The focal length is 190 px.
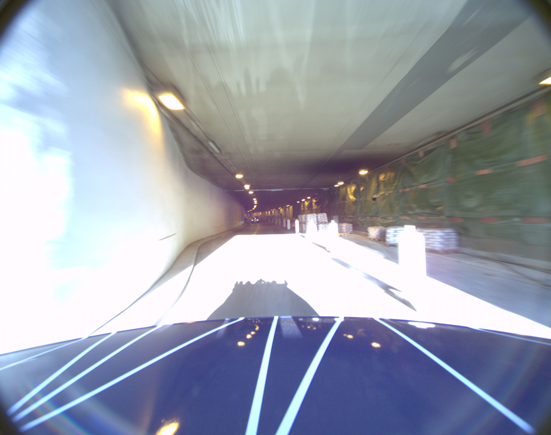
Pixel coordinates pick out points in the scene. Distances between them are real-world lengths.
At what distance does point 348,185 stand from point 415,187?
7.90 metres

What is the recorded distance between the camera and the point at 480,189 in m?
6.16

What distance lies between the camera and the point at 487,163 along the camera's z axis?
5.94 meters

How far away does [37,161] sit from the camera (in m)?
1.91

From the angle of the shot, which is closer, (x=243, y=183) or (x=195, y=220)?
(x=195, y=220)

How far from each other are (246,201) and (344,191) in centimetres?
1989

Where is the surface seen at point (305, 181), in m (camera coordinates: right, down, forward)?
(2.38, -3.10, 15.84)

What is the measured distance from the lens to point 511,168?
17.5ft

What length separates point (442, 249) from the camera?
21.8ft

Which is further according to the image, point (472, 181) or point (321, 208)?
point (321, 208)

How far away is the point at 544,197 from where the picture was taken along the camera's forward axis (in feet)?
15.2

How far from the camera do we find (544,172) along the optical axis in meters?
4.66

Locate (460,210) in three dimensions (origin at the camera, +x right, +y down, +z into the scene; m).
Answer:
(6.45, -0.32, 6.78)

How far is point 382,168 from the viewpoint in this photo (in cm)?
1155

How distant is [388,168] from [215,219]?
13.5 meters

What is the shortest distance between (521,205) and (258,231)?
19.4 m

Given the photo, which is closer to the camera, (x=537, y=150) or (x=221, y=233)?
(x=537, y=150)

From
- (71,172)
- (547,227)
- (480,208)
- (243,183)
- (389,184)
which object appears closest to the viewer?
(71,172)

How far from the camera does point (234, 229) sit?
2513 cm

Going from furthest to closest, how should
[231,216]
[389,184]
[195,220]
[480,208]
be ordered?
[231,216] → [195,220] → [389,184] → [480,208]

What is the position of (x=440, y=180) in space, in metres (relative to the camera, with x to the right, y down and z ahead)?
(6.49, -1.56, 7.67)

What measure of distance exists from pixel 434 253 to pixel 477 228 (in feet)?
4.70

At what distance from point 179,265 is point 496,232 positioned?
9902 millimetres
